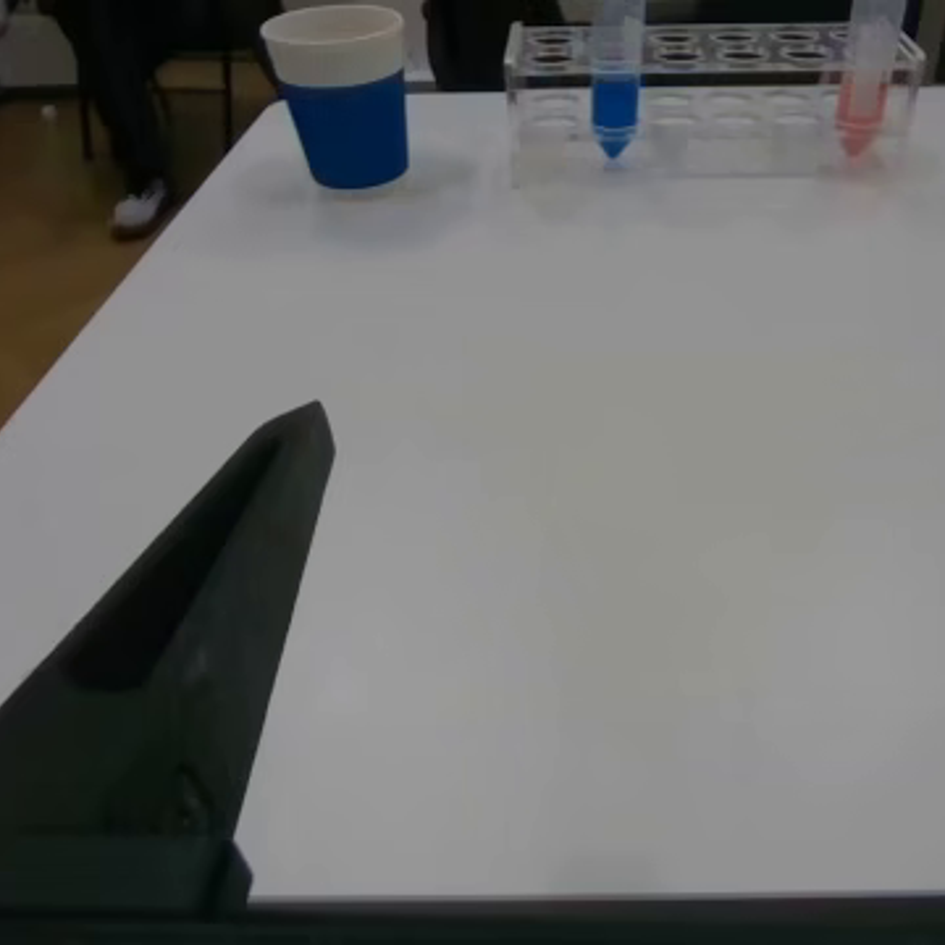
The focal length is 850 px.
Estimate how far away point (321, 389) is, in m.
0.367
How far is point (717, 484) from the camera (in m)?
0.322
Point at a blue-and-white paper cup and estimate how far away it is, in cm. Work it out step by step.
Pixel: (337, 77)
Opposite edges: (284, 99), (402, 94)
Apparent span = √((402 − 284)² + (99 − 94)²) = 118 px
Physical span ≈ 6.4 cm
Depth = focal length × physical span / apparent span = 850 × 6.4 / 118 = 46.1 cm
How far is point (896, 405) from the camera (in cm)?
35.4
